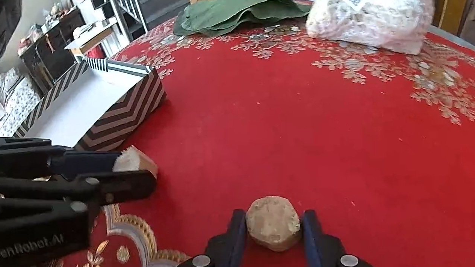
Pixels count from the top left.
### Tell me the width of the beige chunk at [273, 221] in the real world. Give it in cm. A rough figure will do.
About 3 centimeters, judging by the image.

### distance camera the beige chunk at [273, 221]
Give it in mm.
It's roughly 115 millimeters from the lens.

